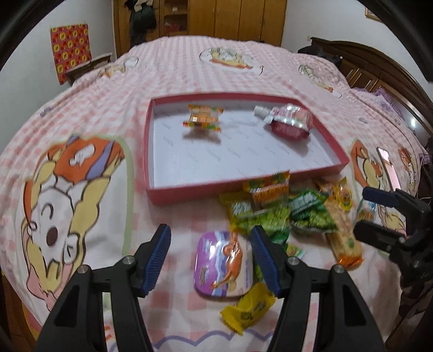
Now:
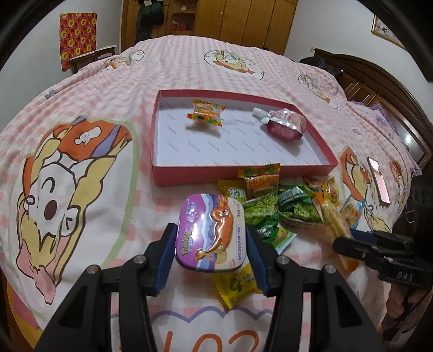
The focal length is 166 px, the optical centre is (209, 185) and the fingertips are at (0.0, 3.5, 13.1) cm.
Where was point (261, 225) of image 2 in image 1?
[271, 239]
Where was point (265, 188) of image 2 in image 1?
[274, 199]
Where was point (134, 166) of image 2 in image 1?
[129, 188]
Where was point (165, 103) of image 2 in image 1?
[160, 111]
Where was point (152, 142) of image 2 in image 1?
[146, 159]
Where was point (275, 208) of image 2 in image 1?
[286, 222]
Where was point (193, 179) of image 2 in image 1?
[193, 197]
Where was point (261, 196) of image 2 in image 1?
[271, 208]
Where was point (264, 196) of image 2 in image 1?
[274, 207]
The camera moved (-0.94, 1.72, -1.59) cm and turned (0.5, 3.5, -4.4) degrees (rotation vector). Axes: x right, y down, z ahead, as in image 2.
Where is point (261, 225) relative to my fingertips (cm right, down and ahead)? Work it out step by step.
Match in image 1: (271, 239)
Lens distortion: too large to triangulate
Depth ~ 14.6 cm
Right of the camera ~ 4.8 cm
Down from the camera ~ 3.7 cm
From the fingertips = (right, down, depth) - fingertips = (4.8, 3.7, 14.6) - (0.0, 3.5, 13.1) = (4.8, 0.2, 1.5) cm
Is that point where the fingertips would close? maybe
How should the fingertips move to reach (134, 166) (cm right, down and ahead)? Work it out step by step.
Match in image 1: (129, 188)
Lens distortion: small
Corrected for the turn = (129, 188) rotated by (-0.5, -3.5, 4.4) degrees = (116, 183)
Parallax in x = 116 - 134 = -18 px
Pixels from centre = 116 - 209 = -93 px
Depth = (focal length * move right - pixels from centre * move ahead) / parallax = (166 * (-0.94) - (-93) * (-1.59)) / (-18) = (-156.04 - 147.87) / (-18) = -303.91 / (-18) = 16.9 cm
Right of the camera ~ -8.2 cm
Down from the camera ~ -2.1 cm
From the fingertips = (right, down, depth) - fingertips = (-8.2, -2.1, 16.9) - (0.0, 3.5, 13.1) = (-8.2, -5.6, 3.8) cm
Is that point where the fingertips would close? no
